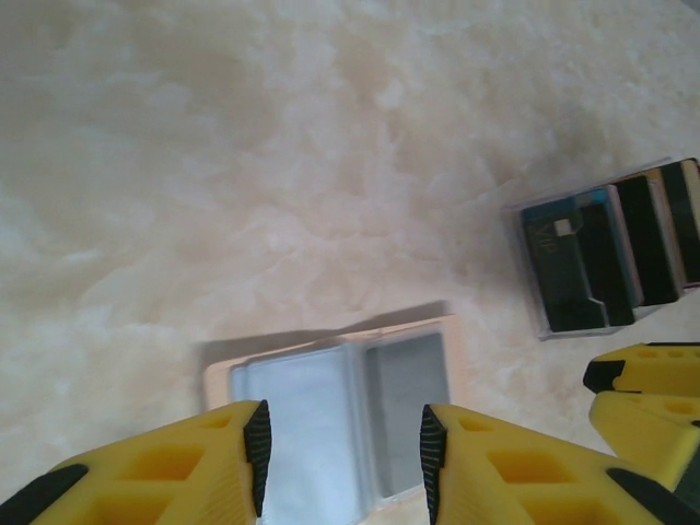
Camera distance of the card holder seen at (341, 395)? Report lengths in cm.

23.1 centimetres

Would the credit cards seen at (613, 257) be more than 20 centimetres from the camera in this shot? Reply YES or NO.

YES

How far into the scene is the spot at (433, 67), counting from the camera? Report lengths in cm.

29.1 centimetres

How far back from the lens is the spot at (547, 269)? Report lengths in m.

0.304 metres

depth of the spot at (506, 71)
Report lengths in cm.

32.8 centimetres

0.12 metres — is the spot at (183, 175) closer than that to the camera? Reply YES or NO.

NO

